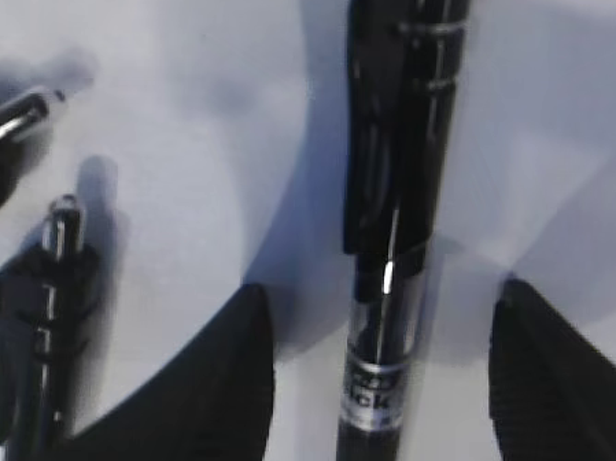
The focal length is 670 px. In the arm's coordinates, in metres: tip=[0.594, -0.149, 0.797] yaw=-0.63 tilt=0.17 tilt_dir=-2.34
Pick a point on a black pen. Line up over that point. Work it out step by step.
Black pen: pixel (406, 15)
Spot straight below the gripper: (377, 302)
Error right in the picture ≈ 0.003 m
Error up in the picture ≈ 0.057 m
Picture right, in the arm's axes = (cos(yaw), sin(yaw)) = (cos(-0.63), sin(-0.63)) = (0.808, -0.589)
Picture up, in the arm's axes = (-sin(yaw), cos(yaw)) = (0.589, 0.808)
Move = error right × picture right + error up × picture up = 0.003 × (0.808, -0.589) + 0.057 × (0.589, 0.808) = (0.036, 0.044) m
Target = tip + move = (0.594, -0.149) + (0.036, 0.044) = (0.630, -0.105) m
Length of the move = √(0.036² + 0.044²) = 0.057 m
Lined up before moving (within 0.02 m)? 0.057 ≥ 0.02, so no
